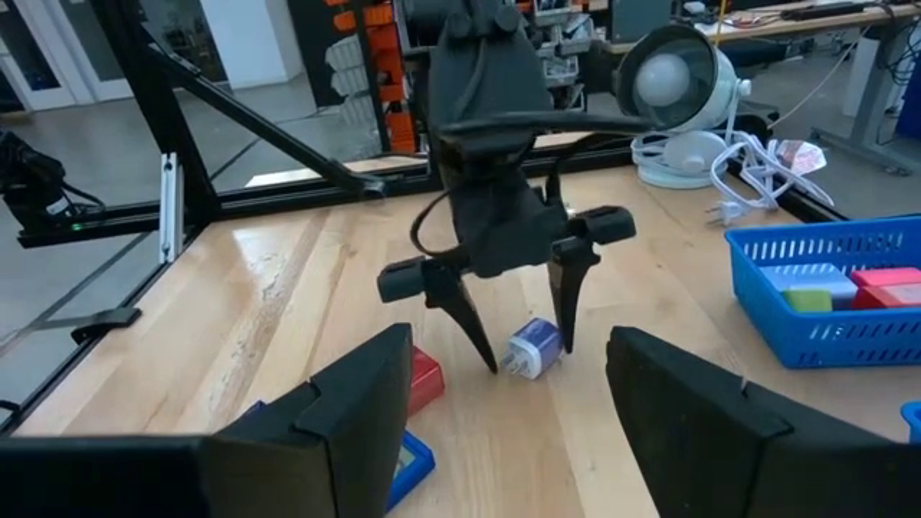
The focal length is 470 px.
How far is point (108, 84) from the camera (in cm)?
486.4
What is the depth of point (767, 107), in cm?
302.8
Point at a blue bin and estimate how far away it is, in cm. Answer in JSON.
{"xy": [868, 337], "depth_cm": 29.2}
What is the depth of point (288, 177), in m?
0.762
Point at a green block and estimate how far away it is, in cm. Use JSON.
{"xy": [810, 301], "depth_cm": 31.3}
